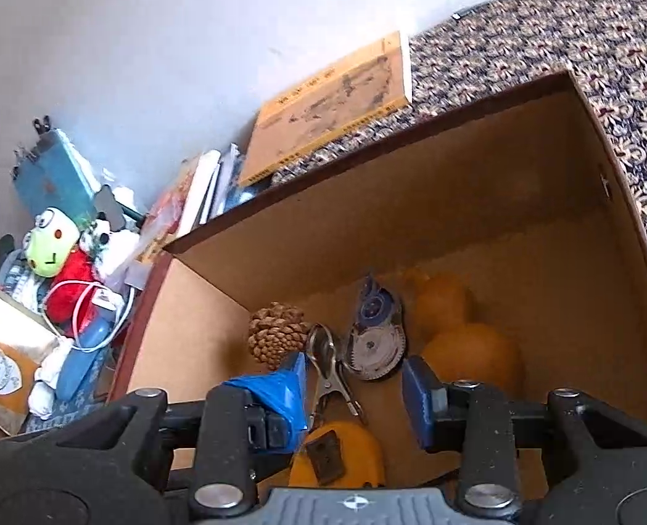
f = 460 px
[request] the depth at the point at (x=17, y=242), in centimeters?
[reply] About 101.2 cm.
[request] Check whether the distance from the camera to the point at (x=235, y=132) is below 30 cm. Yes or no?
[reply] No.
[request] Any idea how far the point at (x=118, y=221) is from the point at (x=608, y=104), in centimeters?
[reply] About 69.4 cm.
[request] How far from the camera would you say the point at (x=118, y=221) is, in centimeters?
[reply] About 70.2 cm.
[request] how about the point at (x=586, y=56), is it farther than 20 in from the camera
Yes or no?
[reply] No.
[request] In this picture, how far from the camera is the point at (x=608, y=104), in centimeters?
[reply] About 29.3 cm.
